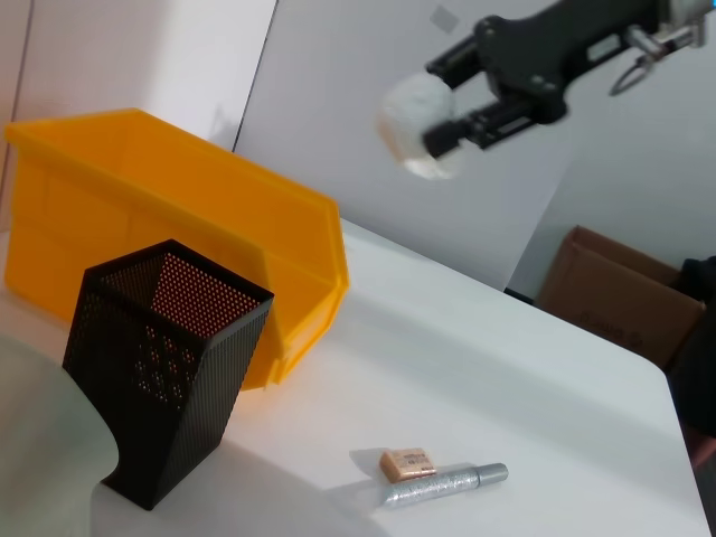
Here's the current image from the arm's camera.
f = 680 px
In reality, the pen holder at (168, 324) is 3.9 inches wide.
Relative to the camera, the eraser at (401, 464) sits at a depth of 17.3 inches.
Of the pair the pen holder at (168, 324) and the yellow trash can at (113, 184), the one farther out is the yellow trash can.
